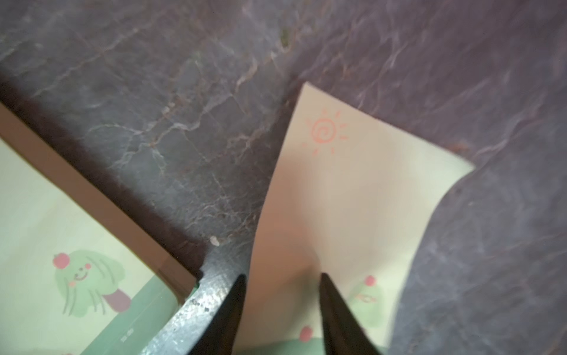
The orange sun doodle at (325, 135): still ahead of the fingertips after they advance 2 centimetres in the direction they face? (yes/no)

yes

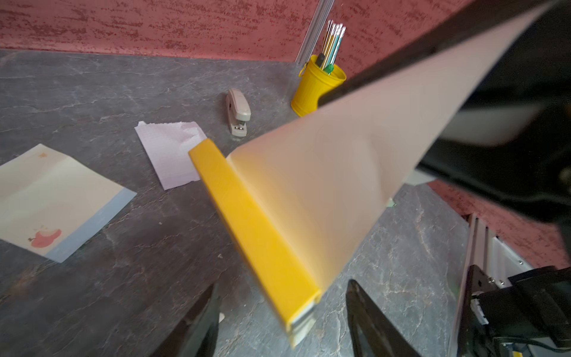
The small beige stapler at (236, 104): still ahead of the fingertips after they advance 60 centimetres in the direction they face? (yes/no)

no

